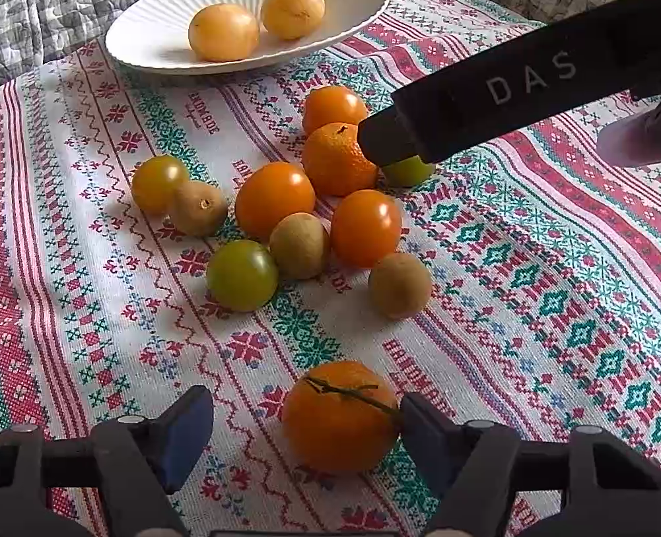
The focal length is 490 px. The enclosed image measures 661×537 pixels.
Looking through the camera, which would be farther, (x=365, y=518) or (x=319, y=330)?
(x=319, y=330)

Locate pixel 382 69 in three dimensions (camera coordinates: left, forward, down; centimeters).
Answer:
(-3.6, 31.2, -13.4)

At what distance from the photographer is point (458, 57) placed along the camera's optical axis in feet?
1.070

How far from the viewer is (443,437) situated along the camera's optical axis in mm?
107

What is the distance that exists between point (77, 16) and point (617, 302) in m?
0.472

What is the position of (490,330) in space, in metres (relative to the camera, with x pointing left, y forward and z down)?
(-0.065, 0.191, 0.025)

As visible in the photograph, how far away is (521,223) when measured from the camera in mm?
226

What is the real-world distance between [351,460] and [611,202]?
7.73 inches

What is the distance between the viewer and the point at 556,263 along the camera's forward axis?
205mm

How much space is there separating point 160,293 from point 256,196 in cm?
6.2

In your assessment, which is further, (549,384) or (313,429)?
(549,384)

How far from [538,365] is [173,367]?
0.144m

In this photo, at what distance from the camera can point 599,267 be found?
0.204 metres

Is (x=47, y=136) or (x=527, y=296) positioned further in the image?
(x=47, y=136)

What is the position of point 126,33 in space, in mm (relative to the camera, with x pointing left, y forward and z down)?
(154, 325, -183)

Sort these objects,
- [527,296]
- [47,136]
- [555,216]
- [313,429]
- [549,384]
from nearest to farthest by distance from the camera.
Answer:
[313,429] < [549,384] < [527,296] < [555,216] < [47,136]

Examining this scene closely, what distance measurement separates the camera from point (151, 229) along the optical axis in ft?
0.789

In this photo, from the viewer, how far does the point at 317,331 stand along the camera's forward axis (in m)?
0.200

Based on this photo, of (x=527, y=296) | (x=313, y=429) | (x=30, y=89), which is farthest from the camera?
(x=30, y=89)

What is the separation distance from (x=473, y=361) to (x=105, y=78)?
0.325 meters

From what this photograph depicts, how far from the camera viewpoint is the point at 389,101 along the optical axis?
297mm

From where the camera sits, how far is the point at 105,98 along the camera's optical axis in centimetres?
30.1

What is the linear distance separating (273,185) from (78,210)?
0.110 meters
